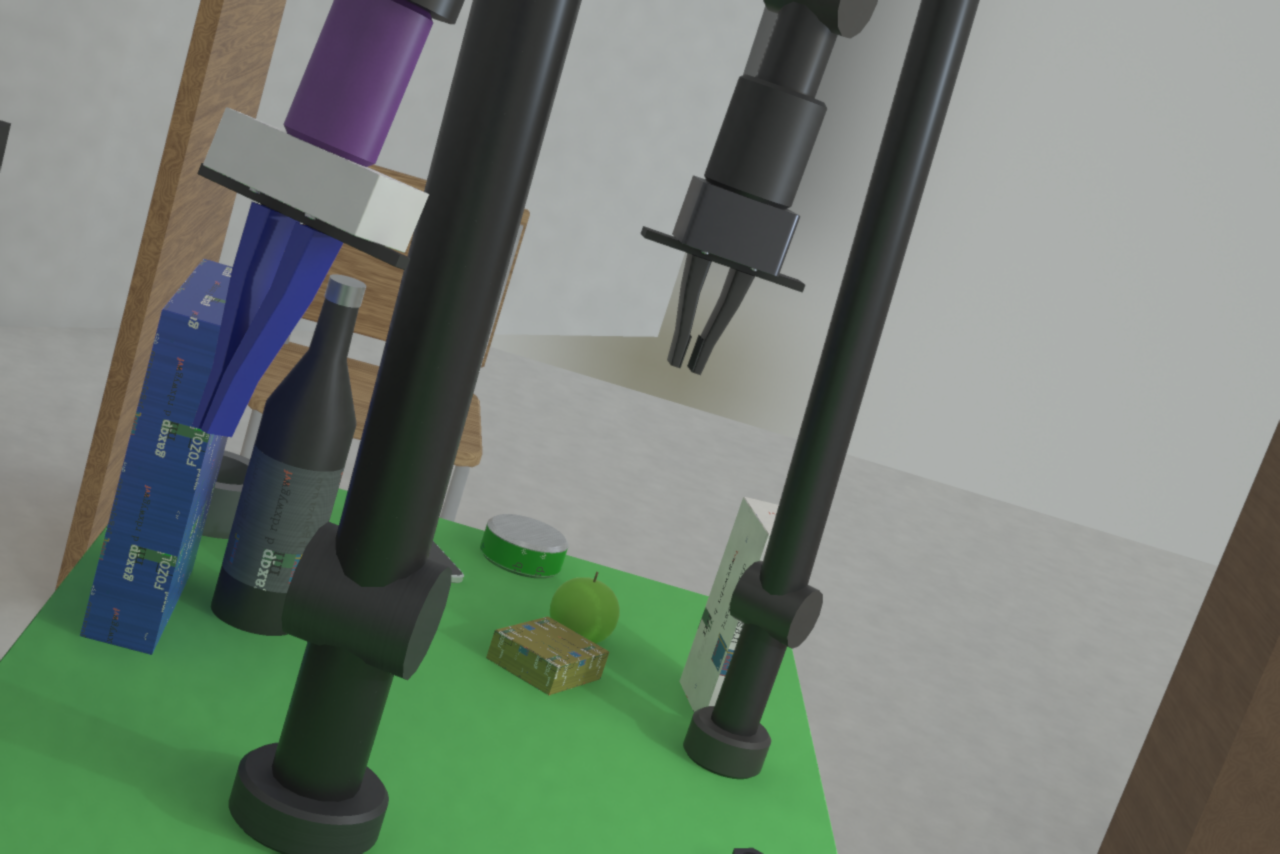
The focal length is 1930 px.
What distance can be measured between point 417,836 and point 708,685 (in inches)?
15.97

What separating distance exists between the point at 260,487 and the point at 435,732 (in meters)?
0.24

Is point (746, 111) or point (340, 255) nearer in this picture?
point (746, 111)

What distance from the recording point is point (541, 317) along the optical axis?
21.300 feet

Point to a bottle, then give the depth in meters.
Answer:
[292,471], 1.555 meters

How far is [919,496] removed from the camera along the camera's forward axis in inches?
238.48

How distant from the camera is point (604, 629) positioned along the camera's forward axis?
1.77m

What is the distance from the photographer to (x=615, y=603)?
69.92 inches

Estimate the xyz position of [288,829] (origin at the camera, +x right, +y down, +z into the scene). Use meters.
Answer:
(-0.233, 0.266, 1.276)

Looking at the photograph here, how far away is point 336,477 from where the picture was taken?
1.58 metres

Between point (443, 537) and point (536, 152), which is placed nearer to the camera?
point (536, 152)

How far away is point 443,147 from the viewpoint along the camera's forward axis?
1.16 metres

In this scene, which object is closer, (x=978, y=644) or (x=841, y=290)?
(x=841, y=290)

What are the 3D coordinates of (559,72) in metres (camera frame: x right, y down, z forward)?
(-0.048, -0.212, 1.150)

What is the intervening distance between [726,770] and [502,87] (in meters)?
0.70

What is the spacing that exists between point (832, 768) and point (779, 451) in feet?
7.48

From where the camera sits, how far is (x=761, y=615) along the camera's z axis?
158.2cm

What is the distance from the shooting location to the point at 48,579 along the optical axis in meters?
3.56
